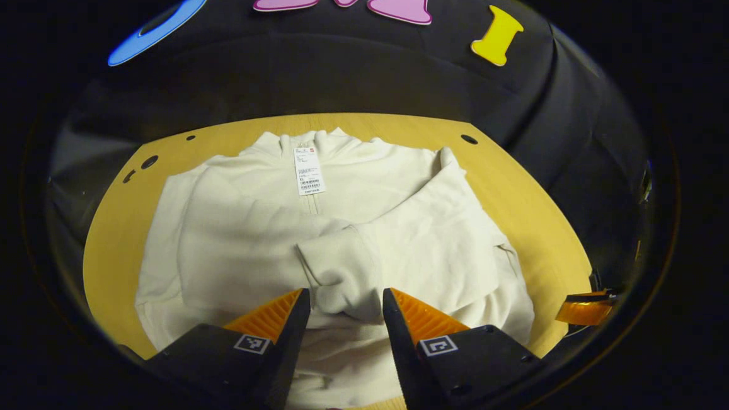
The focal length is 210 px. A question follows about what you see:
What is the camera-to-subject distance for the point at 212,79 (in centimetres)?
26.7

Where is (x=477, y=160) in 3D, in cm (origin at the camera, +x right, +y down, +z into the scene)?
(26.8, -11.6, 41.0)

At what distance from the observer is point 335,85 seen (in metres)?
0.397

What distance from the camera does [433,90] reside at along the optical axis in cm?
44.4

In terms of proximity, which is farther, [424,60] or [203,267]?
[424,60]

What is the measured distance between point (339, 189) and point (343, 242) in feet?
0.362

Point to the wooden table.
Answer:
(532,224)

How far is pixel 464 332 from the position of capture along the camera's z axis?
0.068 m

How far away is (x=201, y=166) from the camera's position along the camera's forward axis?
260 mm

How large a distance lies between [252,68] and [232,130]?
0.573ft

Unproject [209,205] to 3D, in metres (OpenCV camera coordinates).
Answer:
(-0.203, 0.001, 0.209)

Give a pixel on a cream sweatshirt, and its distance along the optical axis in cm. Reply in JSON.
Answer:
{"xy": [249, 237], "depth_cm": 19.8}

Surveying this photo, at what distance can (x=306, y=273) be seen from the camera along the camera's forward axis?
0.582ft

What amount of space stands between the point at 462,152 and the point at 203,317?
1.846 feet

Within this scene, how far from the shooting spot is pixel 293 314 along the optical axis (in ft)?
0.319

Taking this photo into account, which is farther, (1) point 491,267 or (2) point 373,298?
(1) point 491,267

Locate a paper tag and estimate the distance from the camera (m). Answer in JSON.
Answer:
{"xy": [308, 172], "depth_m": 0.285}

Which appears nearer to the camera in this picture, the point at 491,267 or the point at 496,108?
the point at 491,267

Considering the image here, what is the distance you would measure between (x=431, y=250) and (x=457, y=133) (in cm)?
45.8

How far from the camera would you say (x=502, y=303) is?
15.3cm
